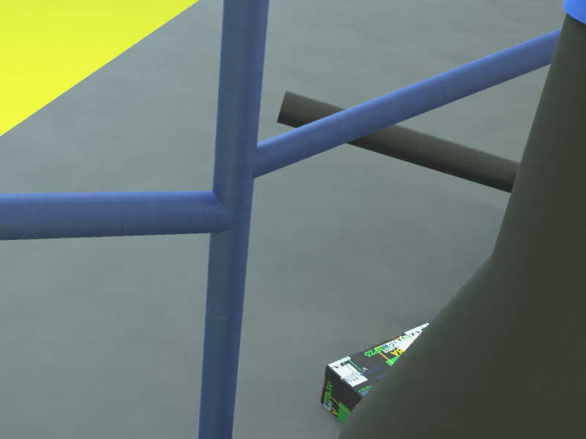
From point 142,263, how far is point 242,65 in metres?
0.379

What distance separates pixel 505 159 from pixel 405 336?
0.484ft

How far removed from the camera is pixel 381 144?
1.751 feet

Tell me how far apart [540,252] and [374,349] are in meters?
0.338

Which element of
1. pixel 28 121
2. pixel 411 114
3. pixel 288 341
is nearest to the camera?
pixel 411 114

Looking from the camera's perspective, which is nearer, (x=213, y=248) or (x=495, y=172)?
(x=213, y=248)

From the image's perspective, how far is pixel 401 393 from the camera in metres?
0.157

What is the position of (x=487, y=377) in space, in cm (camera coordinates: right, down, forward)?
(3.3, 2.7, 14.0)

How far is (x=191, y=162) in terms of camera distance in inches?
28.08

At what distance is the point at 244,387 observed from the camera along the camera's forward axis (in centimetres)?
46.6

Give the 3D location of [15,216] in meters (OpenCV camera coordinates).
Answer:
(-0.069, -0.001, 0.204)

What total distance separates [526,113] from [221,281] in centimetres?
73.7

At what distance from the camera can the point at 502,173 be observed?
1.765ft

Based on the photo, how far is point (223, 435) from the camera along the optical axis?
0.878 ft

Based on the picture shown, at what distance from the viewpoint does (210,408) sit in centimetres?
26.2

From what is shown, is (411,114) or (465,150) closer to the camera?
(411,114)

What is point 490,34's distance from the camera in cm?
117.4

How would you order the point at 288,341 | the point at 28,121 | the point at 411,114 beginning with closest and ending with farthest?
the point at 411,114
the point at 288,341
the point at 28,121

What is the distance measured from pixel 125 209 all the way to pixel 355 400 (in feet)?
0.825

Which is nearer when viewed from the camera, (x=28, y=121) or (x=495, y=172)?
(x=495, y=172)

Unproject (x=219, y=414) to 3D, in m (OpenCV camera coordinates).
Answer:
(-0.024, 0.063, 0.262)

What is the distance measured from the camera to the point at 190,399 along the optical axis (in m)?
0.453

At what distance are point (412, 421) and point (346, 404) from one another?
0.972ft
